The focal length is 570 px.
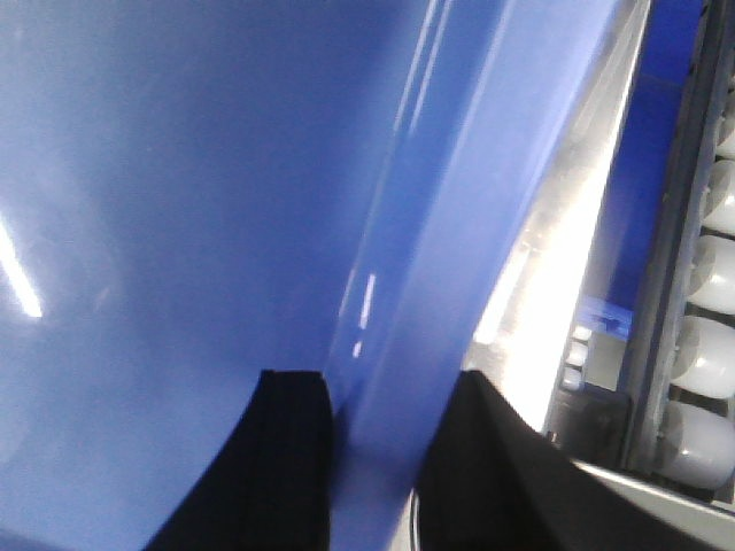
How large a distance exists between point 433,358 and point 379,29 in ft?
0.313

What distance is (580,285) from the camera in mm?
219

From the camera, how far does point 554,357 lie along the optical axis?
8.73 inches

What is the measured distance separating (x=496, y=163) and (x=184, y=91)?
0.330 ft

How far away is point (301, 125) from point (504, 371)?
5.09 inches

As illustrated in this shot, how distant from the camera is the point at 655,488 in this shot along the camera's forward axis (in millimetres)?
222

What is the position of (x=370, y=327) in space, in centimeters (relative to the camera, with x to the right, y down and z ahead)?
(0.1, 1.6, 12.4)

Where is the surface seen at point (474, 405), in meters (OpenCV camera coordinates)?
(0.018, 0.025, 0.094)

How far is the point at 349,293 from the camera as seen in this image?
15.8 cm

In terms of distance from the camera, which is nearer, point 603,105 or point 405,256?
point 405,256

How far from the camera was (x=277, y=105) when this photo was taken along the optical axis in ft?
0.496

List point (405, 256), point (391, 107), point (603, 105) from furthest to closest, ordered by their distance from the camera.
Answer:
point (603, 105) > point (391, 107) > point (405, 256)

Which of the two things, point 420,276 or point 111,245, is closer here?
point 420,276

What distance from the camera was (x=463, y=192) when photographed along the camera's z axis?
0.273 ft

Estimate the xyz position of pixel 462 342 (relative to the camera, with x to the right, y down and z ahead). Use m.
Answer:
(0.015, 0.014, 0.089)

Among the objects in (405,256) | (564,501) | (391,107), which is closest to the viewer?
(564,501)

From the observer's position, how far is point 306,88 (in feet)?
0.493

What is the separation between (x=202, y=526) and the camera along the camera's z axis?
0.066 metres

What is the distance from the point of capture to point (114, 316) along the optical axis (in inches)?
6.27

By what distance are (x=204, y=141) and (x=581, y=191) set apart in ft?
0.447

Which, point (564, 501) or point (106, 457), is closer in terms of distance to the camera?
point (564, 501)

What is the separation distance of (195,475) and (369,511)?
0.090m
